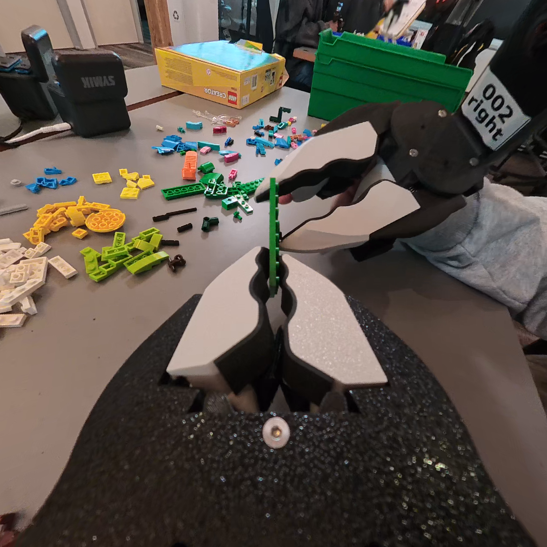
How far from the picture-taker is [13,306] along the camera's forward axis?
0.524 ft

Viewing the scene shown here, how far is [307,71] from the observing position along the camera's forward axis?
1.468 meters

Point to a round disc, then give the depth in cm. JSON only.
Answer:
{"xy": [103, 220], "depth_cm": 21.2}

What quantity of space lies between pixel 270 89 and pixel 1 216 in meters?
0.599

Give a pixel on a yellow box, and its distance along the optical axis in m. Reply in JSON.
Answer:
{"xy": [218, 79], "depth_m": 0.451}

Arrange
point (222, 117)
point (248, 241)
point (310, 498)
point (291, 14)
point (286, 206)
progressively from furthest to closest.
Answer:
point (291, 14) > point (222, 117) > point (286, 206) > point (248, 241) > point (310, 498)

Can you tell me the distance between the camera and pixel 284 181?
0.461 feet

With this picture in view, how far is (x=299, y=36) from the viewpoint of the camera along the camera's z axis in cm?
139.4

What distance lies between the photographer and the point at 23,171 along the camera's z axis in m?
0.252

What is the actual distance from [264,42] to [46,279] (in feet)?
7.350

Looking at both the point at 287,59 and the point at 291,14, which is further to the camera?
the point at 287,59

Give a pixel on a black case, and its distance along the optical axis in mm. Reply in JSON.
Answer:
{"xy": [93, 92], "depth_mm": 282}

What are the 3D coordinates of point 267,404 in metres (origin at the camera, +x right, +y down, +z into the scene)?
(-0.004, 0.082, 0.144)

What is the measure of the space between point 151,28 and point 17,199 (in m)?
3.835

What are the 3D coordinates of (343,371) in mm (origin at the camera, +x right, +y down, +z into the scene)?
(20, 28, 66)

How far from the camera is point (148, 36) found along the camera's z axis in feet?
12.664

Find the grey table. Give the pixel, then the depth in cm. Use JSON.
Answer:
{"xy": [88, 340], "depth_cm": 15.3}

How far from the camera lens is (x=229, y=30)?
155.08 inches

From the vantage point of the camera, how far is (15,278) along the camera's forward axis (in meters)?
0.162

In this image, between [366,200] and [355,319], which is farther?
[366,200]

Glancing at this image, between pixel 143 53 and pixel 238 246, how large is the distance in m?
4.884
